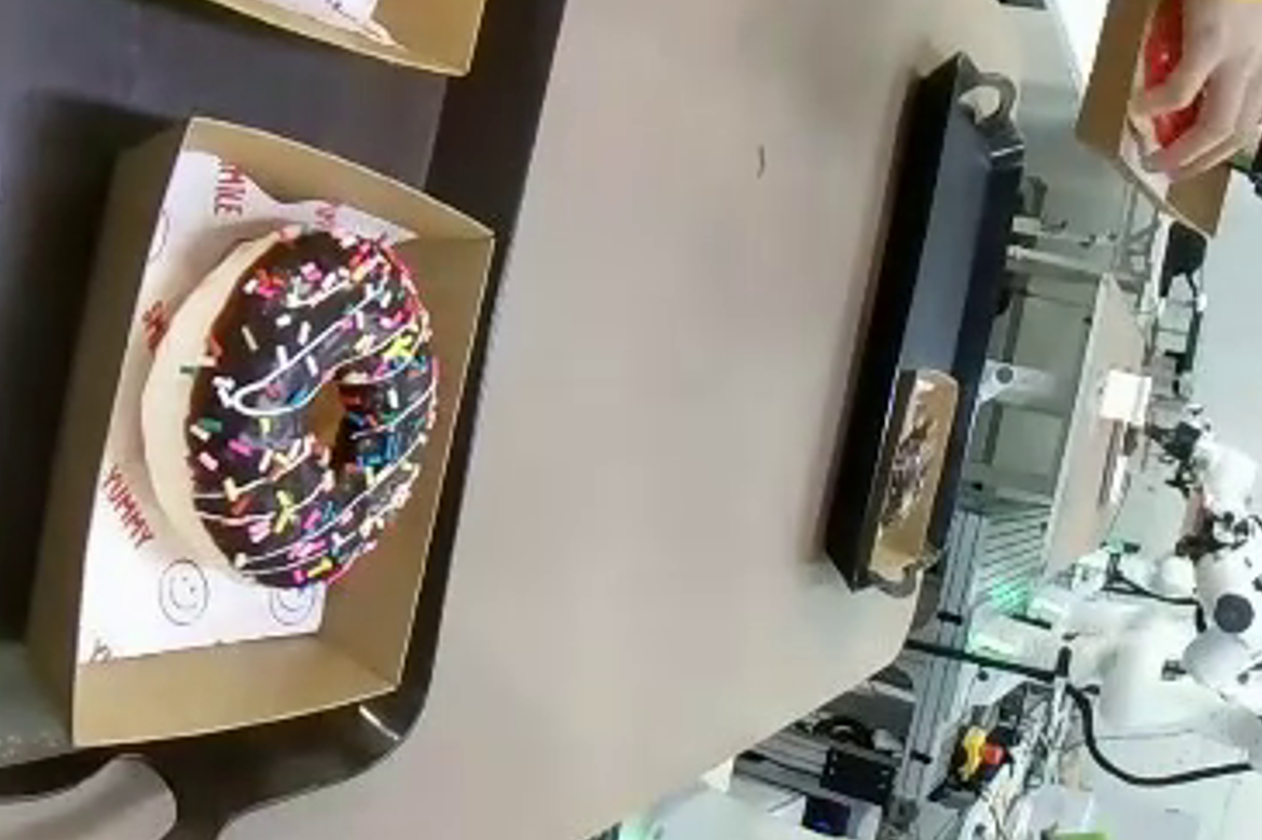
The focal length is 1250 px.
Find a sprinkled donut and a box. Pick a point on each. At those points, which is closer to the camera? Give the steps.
Sprinkled donut: pixel (278, 478), depth ≈ 28.9 cm
Box: pixel (295, 668), depth ≈ 34.3 cm
Depths: 28.9 < 34.3
Closer: sprinkled donut
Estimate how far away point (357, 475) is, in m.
0.32
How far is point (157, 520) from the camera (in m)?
0.29
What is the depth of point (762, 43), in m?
0.58
